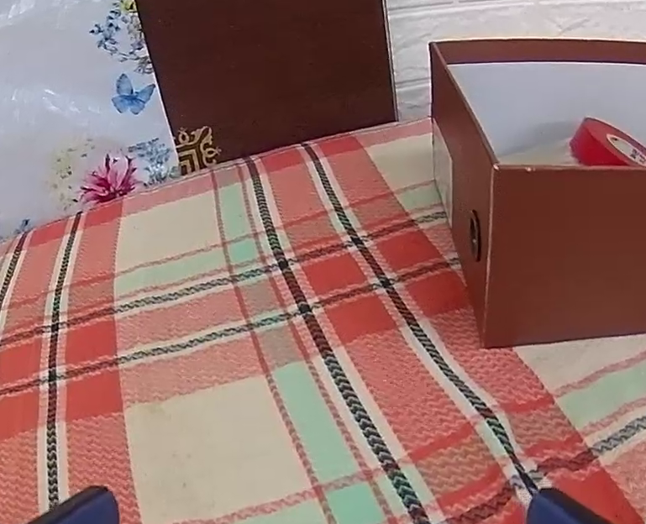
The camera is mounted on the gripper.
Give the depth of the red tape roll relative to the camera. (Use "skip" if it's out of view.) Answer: 14 inches
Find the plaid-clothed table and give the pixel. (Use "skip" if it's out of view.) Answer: column 253, row 428
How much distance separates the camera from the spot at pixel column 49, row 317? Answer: 15 inches
